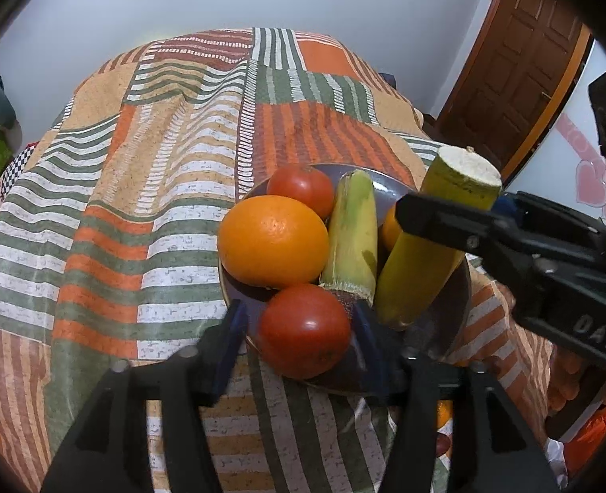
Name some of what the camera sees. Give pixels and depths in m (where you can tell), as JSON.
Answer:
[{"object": "dark plate", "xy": [455, 304], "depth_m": 0.156}, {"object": "green corn cob", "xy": [353, 229], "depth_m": 0.153}, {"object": "wooden door", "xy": [514, 73]}, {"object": "red tomato", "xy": [304, 329], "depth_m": 0.101}, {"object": "bedspread", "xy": [140, 224], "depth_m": 0.170}]

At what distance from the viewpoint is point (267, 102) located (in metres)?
0.280

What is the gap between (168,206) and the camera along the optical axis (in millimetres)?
170

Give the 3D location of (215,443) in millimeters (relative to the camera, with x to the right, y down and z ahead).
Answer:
(-49, 112, 99)

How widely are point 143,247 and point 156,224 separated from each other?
21 millimetres

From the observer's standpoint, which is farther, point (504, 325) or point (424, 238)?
point (504, 325)

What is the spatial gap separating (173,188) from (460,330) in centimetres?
24.7

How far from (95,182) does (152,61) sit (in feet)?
0.754

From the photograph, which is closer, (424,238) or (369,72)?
(424,238)

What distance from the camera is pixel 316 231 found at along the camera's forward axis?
0.416ft

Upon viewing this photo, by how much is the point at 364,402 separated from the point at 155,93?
0.401 metres

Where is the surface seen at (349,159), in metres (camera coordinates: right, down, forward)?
(0.050, -0.093, 0.246)

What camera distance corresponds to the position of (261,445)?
101mm

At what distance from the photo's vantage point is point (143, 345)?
0.123 m

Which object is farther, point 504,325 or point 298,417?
point 504,325

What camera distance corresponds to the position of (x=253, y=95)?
0.906 ft

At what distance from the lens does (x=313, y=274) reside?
13.1cm

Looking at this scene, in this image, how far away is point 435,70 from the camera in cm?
133.6
